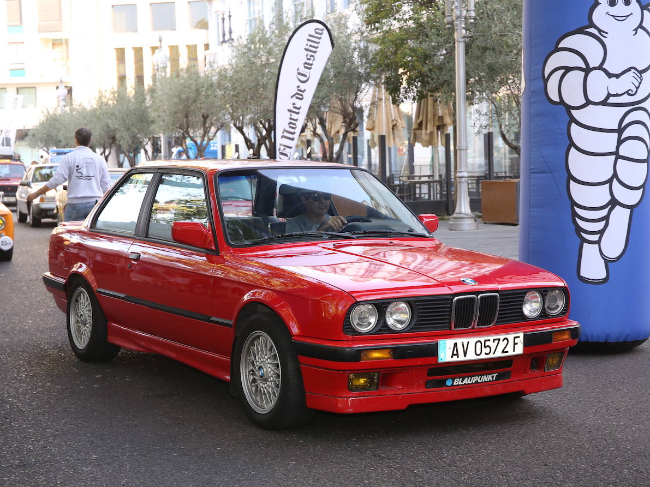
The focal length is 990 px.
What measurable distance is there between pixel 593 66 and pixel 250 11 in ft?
162

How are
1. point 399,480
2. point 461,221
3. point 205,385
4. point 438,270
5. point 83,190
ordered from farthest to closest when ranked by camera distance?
point 461,221
point 83,190
point 205,385
point 438,270
point 399,480

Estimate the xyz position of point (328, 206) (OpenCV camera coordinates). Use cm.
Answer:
(2, -22, 595)

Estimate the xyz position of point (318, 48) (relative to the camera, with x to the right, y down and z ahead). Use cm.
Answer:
(-9, -284, 1435)

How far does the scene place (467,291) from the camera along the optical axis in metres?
4.87

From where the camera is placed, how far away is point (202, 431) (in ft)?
16.8

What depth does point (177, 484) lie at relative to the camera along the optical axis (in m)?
4.24

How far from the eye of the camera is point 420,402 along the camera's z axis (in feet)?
15.8

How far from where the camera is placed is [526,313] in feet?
16.9

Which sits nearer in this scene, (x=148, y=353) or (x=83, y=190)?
(x=148, y=353)

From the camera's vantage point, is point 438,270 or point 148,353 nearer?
point 438,270

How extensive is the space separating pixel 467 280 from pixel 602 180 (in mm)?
2583

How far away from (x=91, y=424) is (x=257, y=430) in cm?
92

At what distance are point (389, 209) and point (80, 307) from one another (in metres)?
2.44

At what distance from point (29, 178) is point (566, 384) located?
69.2ft

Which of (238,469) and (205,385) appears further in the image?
(205,385)

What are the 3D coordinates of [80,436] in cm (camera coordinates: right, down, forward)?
(-125, 99, 505)

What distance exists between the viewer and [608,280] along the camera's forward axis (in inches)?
281

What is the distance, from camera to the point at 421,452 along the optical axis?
4715 mm

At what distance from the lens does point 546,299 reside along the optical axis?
526cm

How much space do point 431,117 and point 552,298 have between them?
2114cm

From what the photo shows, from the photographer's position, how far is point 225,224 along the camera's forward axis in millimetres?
5700

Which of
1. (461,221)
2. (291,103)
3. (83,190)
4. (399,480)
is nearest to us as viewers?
(399,480)
